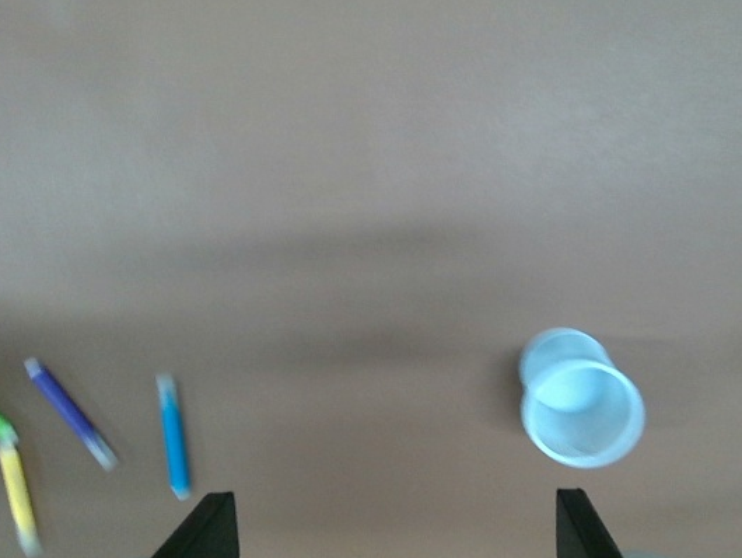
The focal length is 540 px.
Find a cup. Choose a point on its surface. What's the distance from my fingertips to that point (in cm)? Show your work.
Where the fingertips would meet: at (397, 499), depth: about 16.4 cm
Cup: at (583, 415), depth: about 50.2 cm
Forward = object depth - fingertip depth = 50.2 - 16.4 = 33.8 cm
Right of the fingertips: about 15.0 cm
Down from the fingertips: about 4.5 cm
Total distance = sqrt(forward^2 + right^2 + down^2) = sqrt(33.8^2 + 15.0^2 + 4.5^2) = 37.3 cm
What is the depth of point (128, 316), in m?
0.55
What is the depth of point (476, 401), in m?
0.53
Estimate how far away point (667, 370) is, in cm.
50.8
